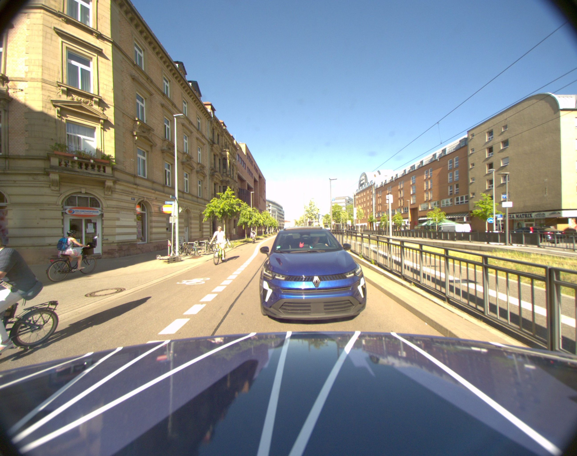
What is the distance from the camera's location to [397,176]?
6590 centimetres

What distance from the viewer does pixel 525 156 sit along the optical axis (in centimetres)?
2896

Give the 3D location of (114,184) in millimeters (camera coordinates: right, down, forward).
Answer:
(-10214, -2643, 11815)

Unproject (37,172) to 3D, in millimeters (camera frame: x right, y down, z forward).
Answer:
(-12306, -2814, 9881)

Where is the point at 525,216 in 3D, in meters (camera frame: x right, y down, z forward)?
(33.99, -1.92, 29.26)

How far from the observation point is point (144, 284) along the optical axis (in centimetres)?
673

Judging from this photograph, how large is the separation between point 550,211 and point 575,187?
348 cm

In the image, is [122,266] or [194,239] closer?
[122,266]

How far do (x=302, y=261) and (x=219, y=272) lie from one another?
5880 millimetres

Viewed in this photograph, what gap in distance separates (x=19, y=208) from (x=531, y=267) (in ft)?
73.1

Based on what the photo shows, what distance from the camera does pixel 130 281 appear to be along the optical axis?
7.25m

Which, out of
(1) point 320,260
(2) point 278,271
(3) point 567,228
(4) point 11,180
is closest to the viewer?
(2) point 278,271

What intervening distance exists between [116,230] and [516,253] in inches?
863

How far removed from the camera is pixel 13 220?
32.0ft

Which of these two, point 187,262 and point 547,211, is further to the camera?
point 547,211

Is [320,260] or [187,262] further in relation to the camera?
[187,262]

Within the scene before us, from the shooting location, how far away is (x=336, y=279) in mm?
3007

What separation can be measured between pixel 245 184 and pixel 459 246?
40735 mm

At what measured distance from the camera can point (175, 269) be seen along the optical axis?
9.15 m

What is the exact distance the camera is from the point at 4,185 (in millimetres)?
9680

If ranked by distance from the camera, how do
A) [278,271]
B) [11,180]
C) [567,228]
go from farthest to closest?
[567,228]
[11,180]
[278,271]

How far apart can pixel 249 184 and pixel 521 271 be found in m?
48.8

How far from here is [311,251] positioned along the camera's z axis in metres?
5.06
